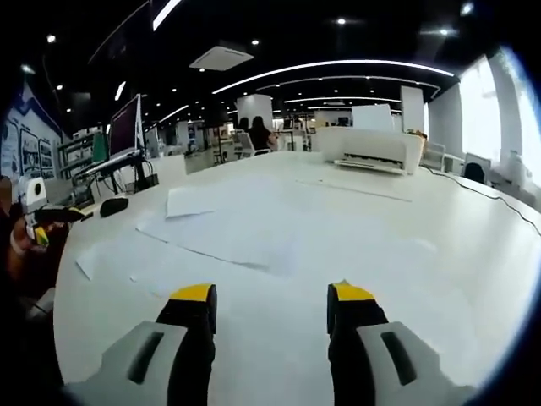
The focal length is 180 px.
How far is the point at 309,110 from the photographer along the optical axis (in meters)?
5.09

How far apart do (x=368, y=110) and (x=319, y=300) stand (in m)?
0.96

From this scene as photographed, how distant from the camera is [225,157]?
448.7cm

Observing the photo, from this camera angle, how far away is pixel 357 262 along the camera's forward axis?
0.543ft

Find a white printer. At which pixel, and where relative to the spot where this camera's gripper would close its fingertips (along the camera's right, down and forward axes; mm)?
(368,150), offset (363, -265, 463)

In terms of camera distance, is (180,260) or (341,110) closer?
(180,260)

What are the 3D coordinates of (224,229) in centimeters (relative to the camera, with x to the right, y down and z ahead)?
(-6.7, 3.5, 25.0)

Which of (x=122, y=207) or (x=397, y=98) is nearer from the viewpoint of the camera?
(x=122, y=207)

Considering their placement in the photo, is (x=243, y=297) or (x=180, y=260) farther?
(x=180, y=260)

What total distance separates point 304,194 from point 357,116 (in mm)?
707

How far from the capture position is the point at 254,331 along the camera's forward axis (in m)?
0.11

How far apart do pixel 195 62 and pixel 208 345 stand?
373.8 centimetres

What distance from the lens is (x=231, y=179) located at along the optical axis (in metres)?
0.52

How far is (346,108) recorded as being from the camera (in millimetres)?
4779

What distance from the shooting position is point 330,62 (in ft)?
9.24

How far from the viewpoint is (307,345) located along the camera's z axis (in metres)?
0.09

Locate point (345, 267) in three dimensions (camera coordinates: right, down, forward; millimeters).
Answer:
(75, 63, 162)

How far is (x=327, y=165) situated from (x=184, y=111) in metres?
5.42
